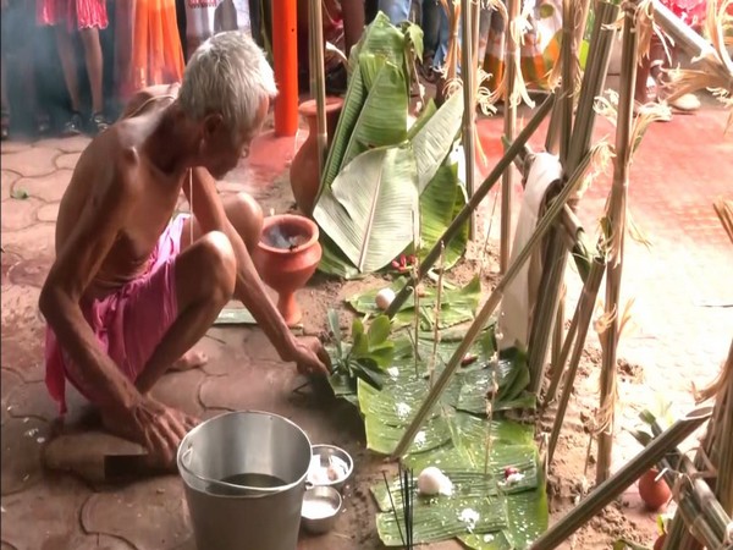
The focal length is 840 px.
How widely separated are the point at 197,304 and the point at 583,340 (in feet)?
2.41

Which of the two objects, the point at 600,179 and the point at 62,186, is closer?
the point at 62,186

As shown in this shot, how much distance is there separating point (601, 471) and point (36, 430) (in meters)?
1.01

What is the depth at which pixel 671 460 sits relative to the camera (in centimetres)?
116

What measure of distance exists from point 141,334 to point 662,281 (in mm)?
1432

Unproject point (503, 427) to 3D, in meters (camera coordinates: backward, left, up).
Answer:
(-1.78, -0.29, -0.32)

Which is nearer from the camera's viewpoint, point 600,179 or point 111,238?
point 111,238

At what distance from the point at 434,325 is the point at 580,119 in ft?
2.20

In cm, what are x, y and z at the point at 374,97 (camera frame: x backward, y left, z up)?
(-228, -2, 48)

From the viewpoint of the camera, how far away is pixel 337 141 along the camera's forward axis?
7.47 feet

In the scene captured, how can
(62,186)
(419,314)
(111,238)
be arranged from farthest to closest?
(419,314)
(111,238)
(62,186)

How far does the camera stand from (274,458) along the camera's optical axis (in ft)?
5.04

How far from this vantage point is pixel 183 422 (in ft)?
5.46

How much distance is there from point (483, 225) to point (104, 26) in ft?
4.97

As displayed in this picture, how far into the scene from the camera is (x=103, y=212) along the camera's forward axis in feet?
4.62

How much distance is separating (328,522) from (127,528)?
37cm

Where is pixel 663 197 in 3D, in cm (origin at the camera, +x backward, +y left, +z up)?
(-272, -96, 25)

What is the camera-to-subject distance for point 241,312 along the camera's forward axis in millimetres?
2111

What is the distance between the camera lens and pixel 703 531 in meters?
1.06

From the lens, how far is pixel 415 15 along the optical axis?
3.28 m

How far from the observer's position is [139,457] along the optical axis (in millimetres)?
1666

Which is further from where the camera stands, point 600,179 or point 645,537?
point 600,179

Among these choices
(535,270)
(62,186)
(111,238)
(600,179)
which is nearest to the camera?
(62,186)
